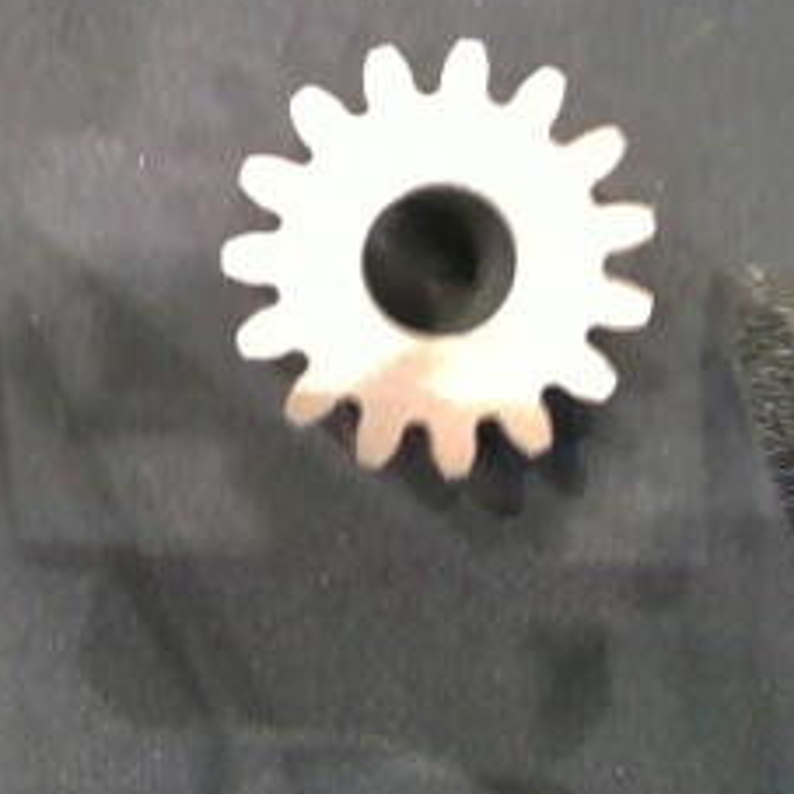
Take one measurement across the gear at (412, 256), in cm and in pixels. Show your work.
Physical size ≈ 3.7 cm
Opposite edges: (225, 249), (603, 264)
Size in pixels = √((603 − 225)² + (264 − 249)²) = 378 px
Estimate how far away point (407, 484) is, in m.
0.136
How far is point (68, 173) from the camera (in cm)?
13.3
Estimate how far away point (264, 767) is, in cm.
13.8
